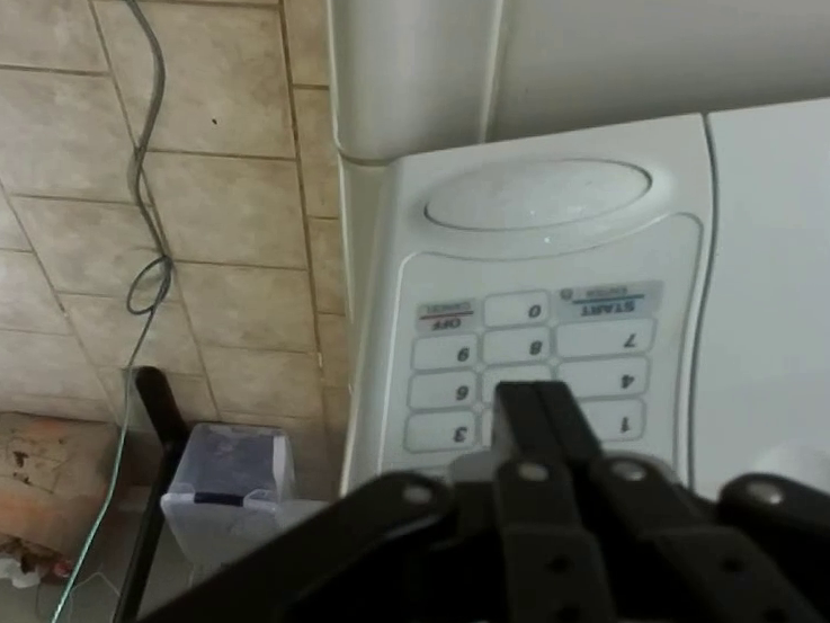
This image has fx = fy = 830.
**Question:** Longest side of the oval door button near column 551, row 192 — how long?
**Answer:** approximately 63 mm

**Question:** Estimate the camera's range to the oval door button near column 551, row 192.
**Answer:** approximately 239 mm

